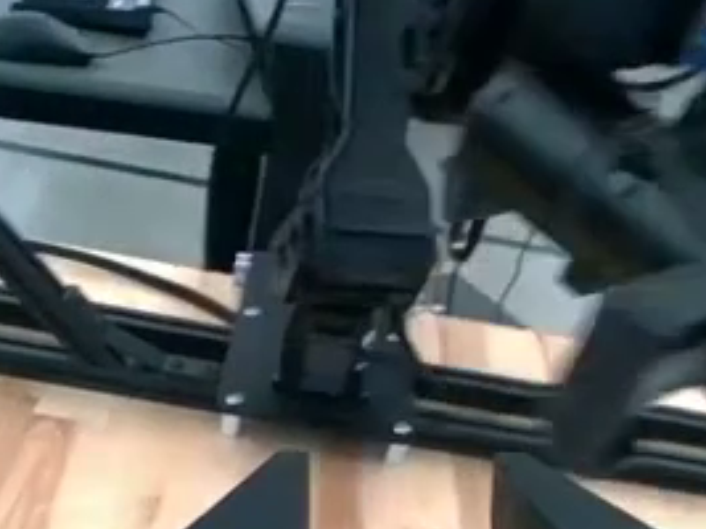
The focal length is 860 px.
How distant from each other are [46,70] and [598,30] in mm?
711

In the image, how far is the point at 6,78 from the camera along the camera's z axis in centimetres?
83.8

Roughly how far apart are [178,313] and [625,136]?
0.426 m

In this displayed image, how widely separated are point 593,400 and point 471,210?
5.12 inches

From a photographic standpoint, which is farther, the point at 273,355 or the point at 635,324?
the point at 273,355

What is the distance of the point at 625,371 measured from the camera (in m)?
0.195

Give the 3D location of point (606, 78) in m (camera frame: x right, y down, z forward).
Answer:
(0.081, -0.059, 0.282)

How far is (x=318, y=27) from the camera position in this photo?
2.897 feet

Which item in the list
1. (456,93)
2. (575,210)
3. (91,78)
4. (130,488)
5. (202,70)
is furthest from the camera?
(202,70)

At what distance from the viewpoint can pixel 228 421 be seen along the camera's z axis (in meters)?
0.526

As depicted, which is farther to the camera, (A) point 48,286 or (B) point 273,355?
(B) point 273,355

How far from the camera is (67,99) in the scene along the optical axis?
0.860 meters

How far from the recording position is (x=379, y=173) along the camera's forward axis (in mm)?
483

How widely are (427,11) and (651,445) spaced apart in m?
0.379

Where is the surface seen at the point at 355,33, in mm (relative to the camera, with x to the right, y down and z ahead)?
(1, -127, 489)

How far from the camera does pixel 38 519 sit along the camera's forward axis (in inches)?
17.22

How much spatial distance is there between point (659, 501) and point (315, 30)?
55.4cm

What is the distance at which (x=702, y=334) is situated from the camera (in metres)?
0.200

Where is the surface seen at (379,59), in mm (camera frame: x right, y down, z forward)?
(14, -113, 490)

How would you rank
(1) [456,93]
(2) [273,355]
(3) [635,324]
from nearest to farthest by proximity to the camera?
(3) [635,324], (1) [456,93], (2) [273,355]

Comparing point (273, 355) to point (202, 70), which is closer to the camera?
point (273, 355)

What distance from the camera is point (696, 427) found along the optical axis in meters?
0.614

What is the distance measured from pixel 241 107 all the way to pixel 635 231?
68.2cm
